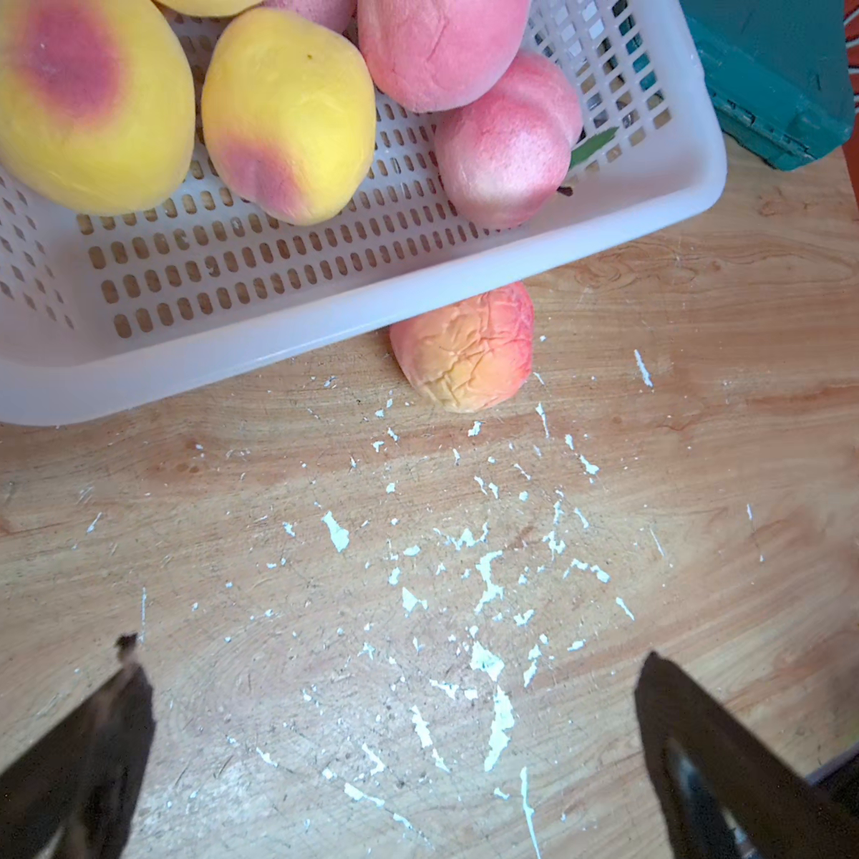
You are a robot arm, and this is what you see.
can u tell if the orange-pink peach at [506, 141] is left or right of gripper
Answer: Right
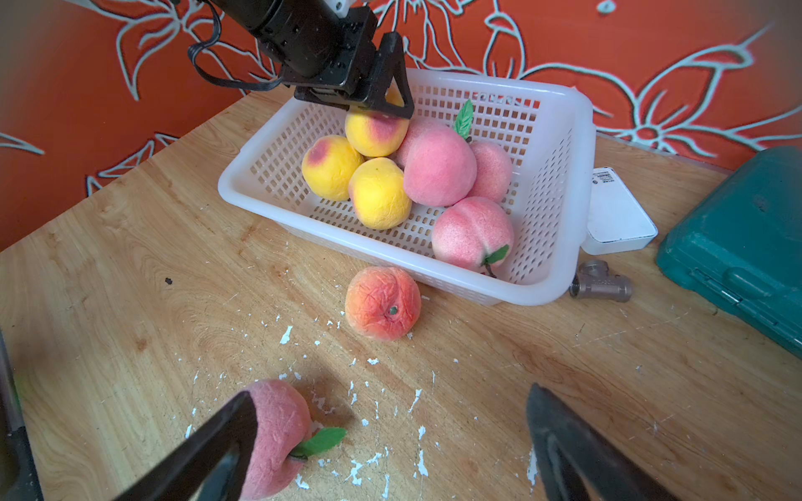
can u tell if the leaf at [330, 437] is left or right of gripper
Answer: Left
